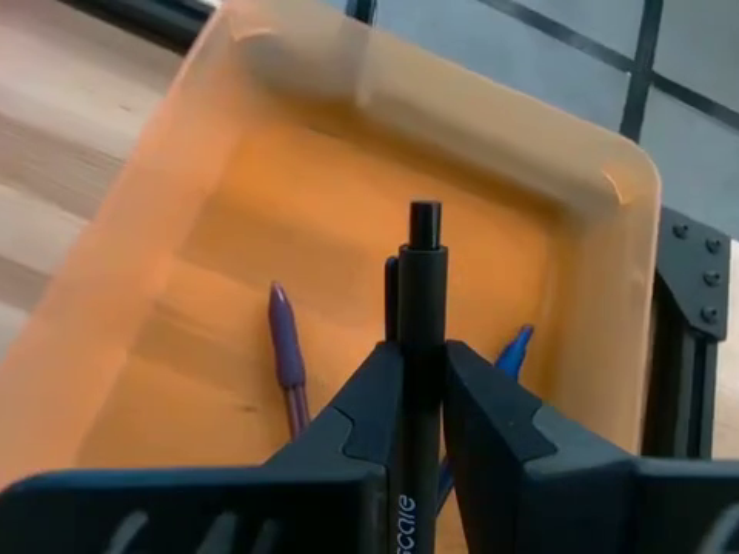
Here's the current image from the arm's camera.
In this image, the surface at [434, 22] is behind the surface at [393, 230] by roughly 126 centimeters.
The Euclidean distance from the black pen seen at [416, 333] to the surface at [393, 230] measures 15 centimeters.
A string stretched from the surface at [687, 28] to the surface at [265, 403] would measure 221 centimeters.
From the lens, the surface at [687, 28] is about 179 centimeters away.
